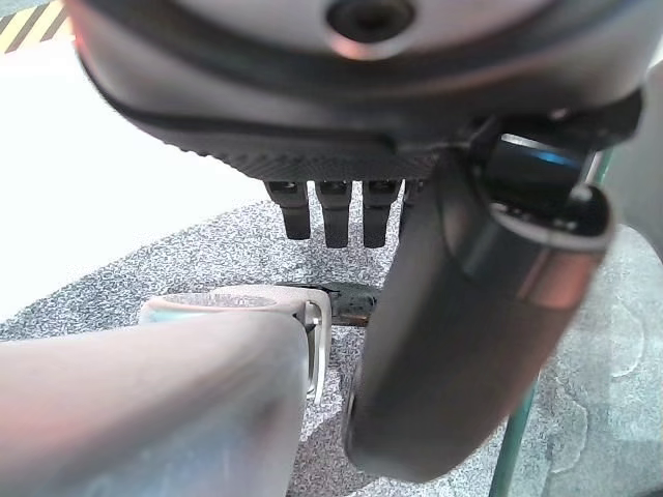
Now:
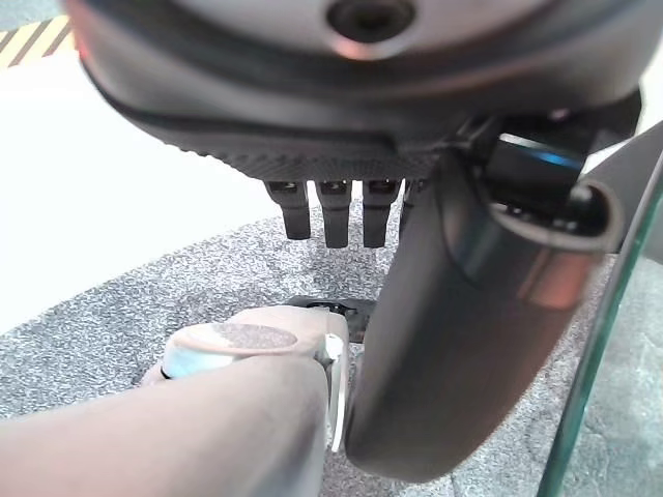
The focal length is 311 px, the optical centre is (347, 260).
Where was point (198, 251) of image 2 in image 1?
[176, 241]
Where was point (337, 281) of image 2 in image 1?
[319, 265]
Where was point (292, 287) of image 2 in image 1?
[275, 274]
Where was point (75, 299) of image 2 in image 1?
[52, 297]
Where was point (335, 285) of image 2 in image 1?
[317, 269]
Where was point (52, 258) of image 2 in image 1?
[26, 256]
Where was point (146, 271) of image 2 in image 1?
[124, 265]
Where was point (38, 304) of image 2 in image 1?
[15, 304]
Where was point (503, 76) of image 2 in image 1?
on the gripper
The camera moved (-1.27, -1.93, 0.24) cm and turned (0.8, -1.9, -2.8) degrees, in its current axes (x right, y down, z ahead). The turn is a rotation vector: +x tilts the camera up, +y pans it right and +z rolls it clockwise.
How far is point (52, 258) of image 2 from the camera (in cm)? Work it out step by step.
Match in image 1: (26, 256)
Lens distortion: small
Without the rotation = (26, 256) rotated by (-0.8, 1.9, 2.8) degrees = (47, 245)
Parallax in y = 245 - 258 = -13 px
Pixels from centre = 245 - 260 = -15 px
Depth = (focal length × move down - pixels from centre × move ahead) / parallax = (311 × (-1.93) - (-15) × 0.24) / (-13) = (-600.23 - (-3.6)) / (-13) = -596.63 / (-13) = 45.9 cm
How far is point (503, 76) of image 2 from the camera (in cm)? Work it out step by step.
Match in image 1: it moves with the camera, so can't triangulate
Depth ≈ 4.6 cm
